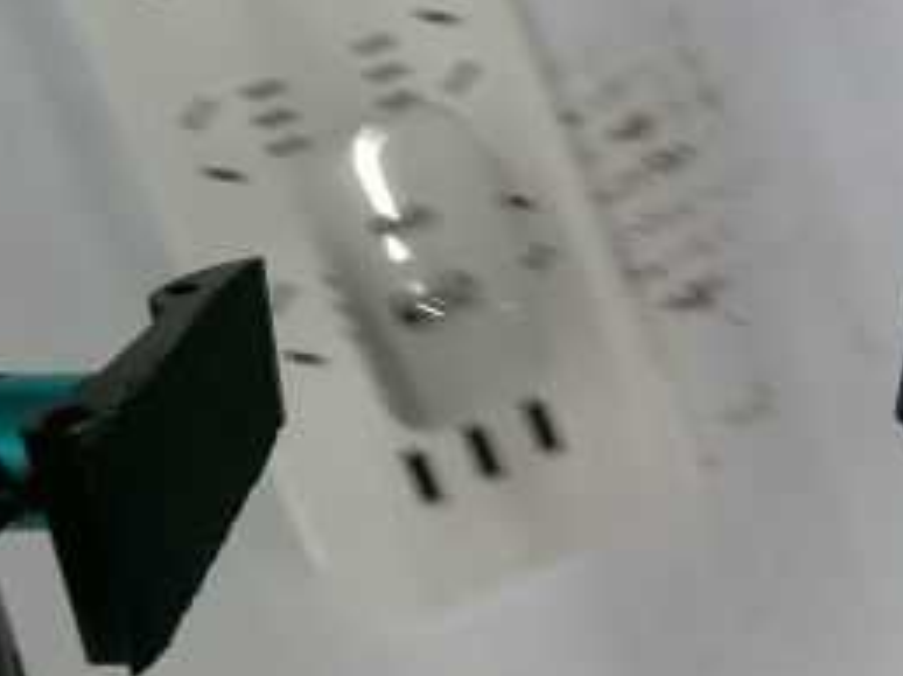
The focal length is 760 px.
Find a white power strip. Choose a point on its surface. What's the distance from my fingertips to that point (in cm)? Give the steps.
Where the fingertips would meet: pixel (572, 355), depth: about 11.2 cm
White power strip: pixel (288, 8), depth: about 15.8 cm
Ahead = object depth - fingertip depth = 15.8 - 11.2 = 4.6 cm
Right of the fingertips: about -5.6 cm
Down from the fingertips: about -6.9 cm
Straight-line distance = sqrt(ahead^2 + right^2 + down^2) = sqrt(4.6^2 + (-5.6)^2 + (-6.9)^2) = 10.0 cm
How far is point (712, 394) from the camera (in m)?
0.197
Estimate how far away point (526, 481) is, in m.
0.166
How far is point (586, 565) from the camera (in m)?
0.197
